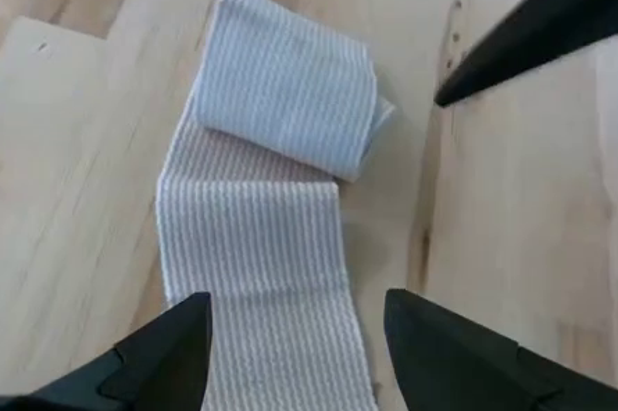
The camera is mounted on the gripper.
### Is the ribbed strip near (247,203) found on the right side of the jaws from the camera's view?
No.

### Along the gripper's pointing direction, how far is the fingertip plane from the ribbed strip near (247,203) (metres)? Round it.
0.09 metres.

